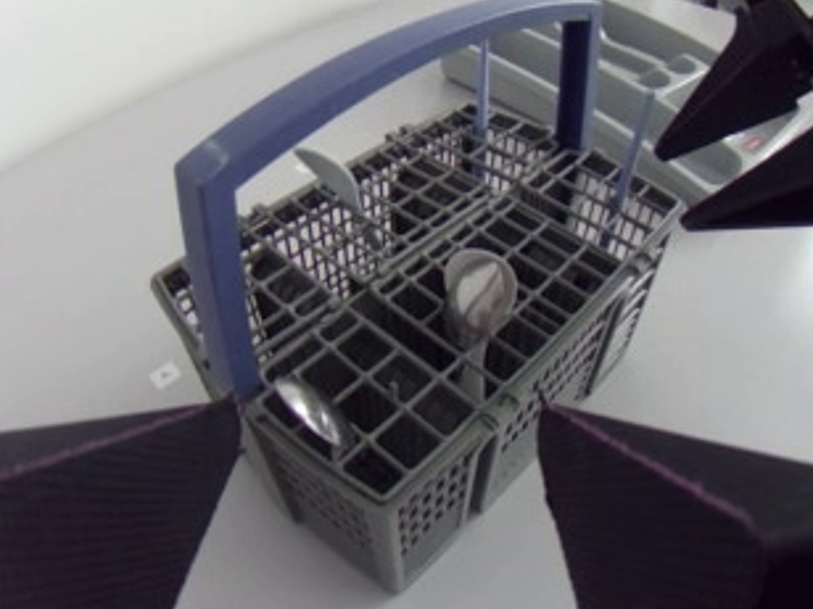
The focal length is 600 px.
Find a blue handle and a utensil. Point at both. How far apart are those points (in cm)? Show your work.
Blue handle: at (273, 125), depth ~ 15.5 cm
Utensil: at (315, 409), depth ~ 19.1 cm
Offset in the image plane ~ 8.6 cm
Depth offset = 19.1 - 15.5 = 3.6 cm
Total distance = sqrt(offset in the image plane**2 + depth offset**2) = sqrt(8.6**2 + 3.6**2) = 9.3 cm
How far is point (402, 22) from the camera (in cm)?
76.6
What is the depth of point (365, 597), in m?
0.254
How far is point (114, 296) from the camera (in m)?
0.397
